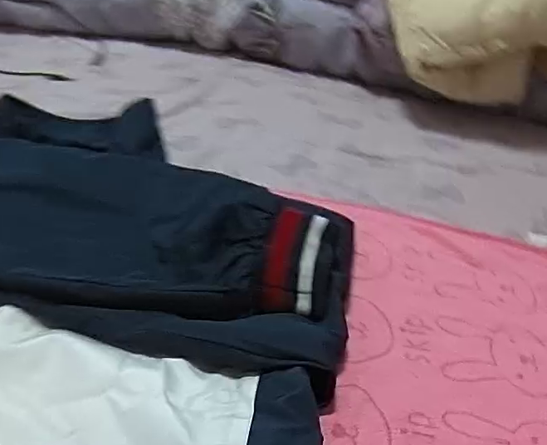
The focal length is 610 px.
Any idea how far the pink towel at (495, 385) is from point (149, 316)? Measure in cm. Leave out the unit.

22.5

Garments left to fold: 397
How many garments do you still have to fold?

397 garments

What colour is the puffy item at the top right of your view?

It is pale yellow.

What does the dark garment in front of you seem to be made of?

Woven fabric

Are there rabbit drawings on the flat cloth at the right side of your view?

Yes, there are.

Would you say point (95, 63) sits under 200 cm away from the camera?

Yes.

